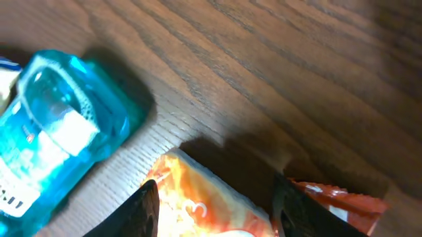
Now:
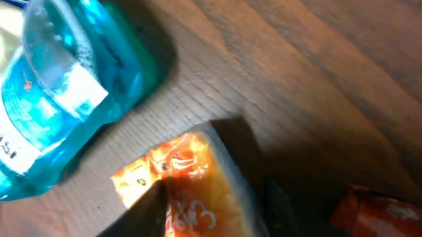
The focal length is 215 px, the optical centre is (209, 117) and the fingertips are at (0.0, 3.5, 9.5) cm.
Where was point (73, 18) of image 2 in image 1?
[72, 81]
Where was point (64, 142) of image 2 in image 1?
[64, 181]
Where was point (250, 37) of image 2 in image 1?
[207, 85]
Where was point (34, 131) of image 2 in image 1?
[35, 176]
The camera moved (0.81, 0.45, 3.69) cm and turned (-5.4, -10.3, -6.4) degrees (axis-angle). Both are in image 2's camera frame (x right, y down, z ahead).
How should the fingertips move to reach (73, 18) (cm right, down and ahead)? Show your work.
Match in image 1: (72, 81)
Lens distortion: small
Without the rotation = (72, 81) rotated by (5.4, 10.3, 6.4) degrees = (124, 52)
Shift in x = 124 − 73 = 51 px
Pixels from centre = 124 − 209 = -85 px
Depth = (focal length × move right − pixels from centre × move ahead) ÷ shift = (215 × 0.81 − (-85) × 3.69) ÷ 51 = (174.15 − (-313.65)) ÷ 51 = 487.8 ÷ 51 = 9.6 cm
Right of the camera = (x − centre x) × depth ÷ focal length = (73 − 209) × 9.6 ÷ 215 = -6.1 cm
Down from the camera = (y − centre y) × depth ÷ focal length = (18 − 117) × 9.6 ÷ 215 = -4.4 cm
From the fingertips = (right, down, depth) − fingertips = (-6.1, -4.4, 9.6) − (0.0, 3.5, 9.5) = (-6.1, -7.9, 0.1) cm
Is that point where the fingertips would close? no
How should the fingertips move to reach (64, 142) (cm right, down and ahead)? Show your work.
Match in image 1: (64, 181)
Lens distortion: small
Without the rotation = (64, 181) rotated by (5.4, 10.3, 6.4) degrees = (112, 142)
Shift in x = 112 − 64 = 48 px
Pixels from centre = 112 − 209 = -97 px
Depth = (focal length × move right − pixels from centre × move ahead) ÷ shift = (215 × 0.81 − (-97) × 3.69) ÷ 48 = (174.15 − (-357.93)) ÷ 48 = 532.08 ÷ 48 = 11.1 cm
Right of the camera = (x − centre x) × depth ÷ focal length = (64 − 209) × 11.1 ÷ 215 = -7.5 cm
Down from the camera = (y − centre y) × depth ÷ focal length = (142 − 117) × 11.1 ÷ 215 = 1.3 cm
From the fingertips = (right, down, depth) − fingertips = (-7.5, 1.3, 11.1) − (0.0, 3.5, 9.5) = (-7.5, -2.2, 1.6) cm
Is that point where the fingertips would close? no
